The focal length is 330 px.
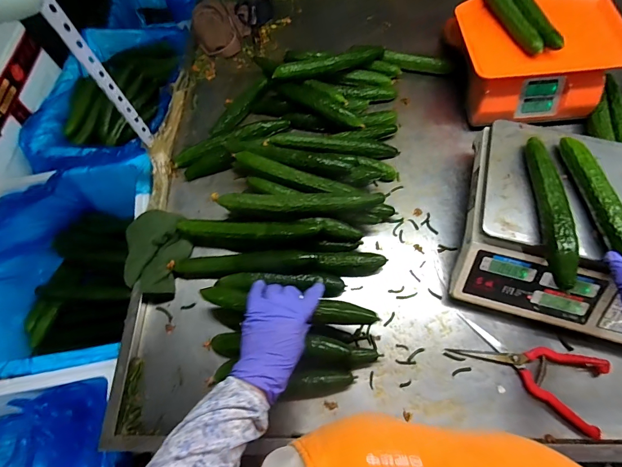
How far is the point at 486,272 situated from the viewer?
51.5cm

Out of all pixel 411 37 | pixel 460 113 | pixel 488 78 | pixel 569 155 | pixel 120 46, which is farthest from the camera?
pixel 120 46

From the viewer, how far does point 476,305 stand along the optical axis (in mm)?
546

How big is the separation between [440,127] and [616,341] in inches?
18.58

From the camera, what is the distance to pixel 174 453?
0.33 metres

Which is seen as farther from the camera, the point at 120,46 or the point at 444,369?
the point at 120,46

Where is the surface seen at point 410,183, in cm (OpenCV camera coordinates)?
(19.8, -9.9, 66.3)

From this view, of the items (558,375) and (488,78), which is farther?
(488,78)

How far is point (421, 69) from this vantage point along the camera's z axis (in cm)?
73.9

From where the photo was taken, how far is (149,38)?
955 millimetres

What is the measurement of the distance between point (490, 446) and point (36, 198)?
989mm

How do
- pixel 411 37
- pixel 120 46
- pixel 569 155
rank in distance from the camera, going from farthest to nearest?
pixel 120 46, pixel 411 37, pixel 569 155

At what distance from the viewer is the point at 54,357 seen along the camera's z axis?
0.63 metres

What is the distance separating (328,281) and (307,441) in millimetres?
309

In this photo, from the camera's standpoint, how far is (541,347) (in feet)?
1.69

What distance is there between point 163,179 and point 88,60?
0.23m

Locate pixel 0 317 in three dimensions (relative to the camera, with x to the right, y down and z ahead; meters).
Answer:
(-0.681, 0.184, 0.730)

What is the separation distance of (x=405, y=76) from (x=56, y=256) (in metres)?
0.97

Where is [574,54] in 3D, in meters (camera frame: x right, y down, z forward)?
(0.503, -0.340, 0.634)

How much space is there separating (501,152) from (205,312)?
21.97 inches

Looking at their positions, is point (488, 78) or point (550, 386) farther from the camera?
point (488, 78)

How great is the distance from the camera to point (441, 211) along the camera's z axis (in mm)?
633

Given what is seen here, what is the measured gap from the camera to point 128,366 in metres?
0.53
